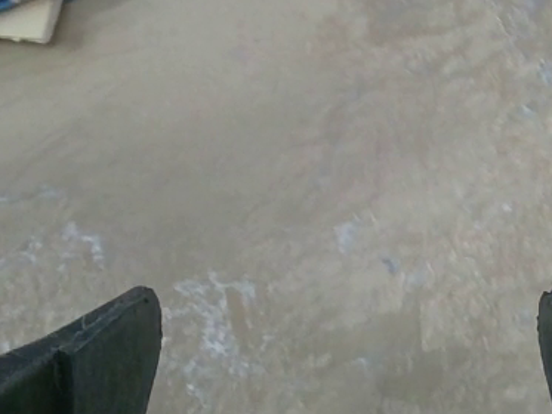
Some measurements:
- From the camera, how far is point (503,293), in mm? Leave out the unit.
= 198
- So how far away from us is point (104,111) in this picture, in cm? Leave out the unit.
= 24.8
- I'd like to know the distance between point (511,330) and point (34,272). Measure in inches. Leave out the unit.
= 6.4
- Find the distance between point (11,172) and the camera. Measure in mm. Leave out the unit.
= 247
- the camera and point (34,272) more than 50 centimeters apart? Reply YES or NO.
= NO
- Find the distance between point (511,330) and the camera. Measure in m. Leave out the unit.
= 0.193
